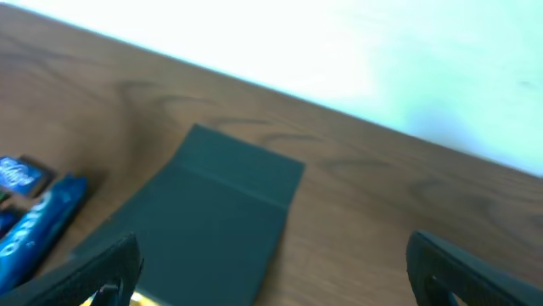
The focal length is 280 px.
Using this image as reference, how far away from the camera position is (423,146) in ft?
1.467

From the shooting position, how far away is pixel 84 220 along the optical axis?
15.42 inches

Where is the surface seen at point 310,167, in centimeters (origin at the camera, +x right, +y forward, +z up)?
(6.4, 43.0, -2.4)

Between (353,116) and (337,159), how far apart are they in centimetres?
9.2

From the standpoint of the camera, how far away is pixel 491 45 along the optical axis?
1.046 feet

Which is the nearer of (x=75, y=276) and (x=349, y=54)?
(x=75, y=276)

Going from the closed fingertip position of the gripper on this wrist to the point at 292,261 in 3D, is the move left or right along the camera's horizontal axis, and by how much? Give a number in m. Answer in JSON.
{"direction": "right", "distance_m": 0.031}

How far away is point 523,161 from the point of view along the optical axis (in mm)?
426

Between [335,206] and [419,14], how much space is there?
0.877ft

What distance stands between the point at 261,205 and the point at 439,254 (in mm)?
327

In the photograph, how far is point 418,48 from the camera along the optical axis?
35.6 centimetres

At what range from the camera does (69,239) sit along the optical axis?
38.0cm

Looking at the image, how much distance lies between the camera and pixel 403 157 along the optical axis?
43.8 cm

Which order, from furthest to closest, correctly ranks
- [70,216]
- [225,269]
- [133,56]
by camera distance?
[133,56] > [70,216] > [225,269]

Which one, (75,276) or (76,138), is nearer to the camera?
(75,276)

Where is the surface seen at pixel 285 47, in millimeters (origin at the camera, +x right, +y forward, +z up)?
(26, 436, 166)

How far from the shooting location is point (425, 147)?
0.446 meters

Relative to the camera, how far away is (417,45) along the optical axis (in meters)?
0.354

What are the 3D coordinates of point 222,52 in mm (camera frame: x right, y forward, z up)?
(-83, 496, 179)

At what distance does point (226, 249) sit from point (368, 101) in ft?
1.051

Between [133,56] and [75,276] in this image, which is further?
[133,56]

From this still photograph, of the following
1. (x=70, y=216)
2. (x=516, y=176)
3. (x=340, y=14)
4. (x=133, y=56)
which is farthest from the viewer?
(x=133, y=56)

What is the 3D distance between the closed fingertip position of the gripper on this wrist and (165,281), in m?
0.246

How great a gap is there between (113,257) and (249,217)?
0.989 feet

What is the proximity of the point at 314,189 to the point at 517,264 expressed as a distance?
0.285 metres

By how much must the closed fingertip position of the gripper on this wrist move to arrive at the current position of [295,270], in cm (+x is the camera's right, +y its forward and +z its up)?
(3.6, 26.8, -12.2)

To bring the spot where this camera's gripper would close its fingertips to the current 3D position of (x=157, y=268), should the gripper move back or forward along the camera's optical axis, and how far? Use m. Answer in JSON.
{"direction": "forward", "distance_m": 0.205}
